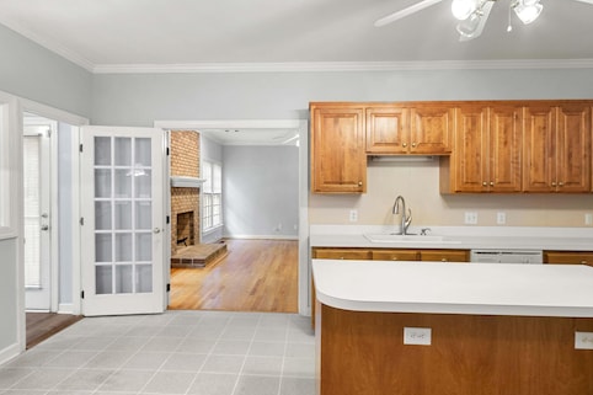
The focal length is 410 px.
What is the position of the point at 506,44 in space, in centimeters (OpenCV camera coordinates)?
(184, -134, 386)

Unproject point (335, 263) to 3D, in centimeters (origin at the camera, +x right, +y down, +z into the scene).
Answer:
(23, 40, 251)

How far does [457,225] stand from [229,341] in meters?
2.56

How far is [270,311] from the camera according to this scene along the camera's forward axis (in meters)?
4.46

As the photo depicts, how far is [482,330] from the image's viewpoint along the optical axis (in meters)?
1.84

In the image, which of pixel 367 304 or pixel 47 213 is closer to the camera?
pixel 367 304

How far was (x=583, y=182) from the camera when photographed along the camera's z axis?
4.03 meters

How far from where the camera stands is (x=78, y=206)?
4.08 m

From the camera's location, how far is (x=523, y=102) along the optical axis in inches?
158

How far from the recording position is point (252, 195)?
10.9m

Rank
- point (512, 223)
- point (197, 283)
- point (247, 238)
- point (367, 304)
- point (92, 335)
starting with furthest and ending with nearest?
point (247, 238), point (197, 283), point (512, 223), point (92, 335), point (367, 304)

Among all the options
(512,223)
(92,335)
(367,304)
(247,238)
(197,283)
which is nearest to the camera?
(367,304)

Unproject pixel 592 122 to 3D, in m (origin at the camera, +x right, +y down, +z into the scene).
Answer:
(2.67, -0.67, 4.01)

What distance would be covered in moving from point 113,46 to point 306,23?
1818mm

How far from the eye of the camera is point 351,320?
183 centimetres

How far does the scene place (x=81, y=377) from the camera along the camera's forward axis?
9.03ft

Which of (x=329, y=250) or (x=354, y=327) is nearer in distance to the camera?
(x=354, y=327)

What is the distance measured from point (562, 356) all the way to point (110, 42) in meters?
3.95

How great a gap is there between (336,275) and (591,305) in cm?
105

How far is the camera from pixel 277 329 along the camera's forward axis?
3.88 meters

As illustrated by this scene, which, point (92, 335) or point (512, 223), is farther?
point (512, 223)

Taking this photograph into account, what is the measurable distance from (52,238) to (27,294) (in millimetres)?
765

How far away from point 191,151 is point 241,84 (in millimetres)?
4288
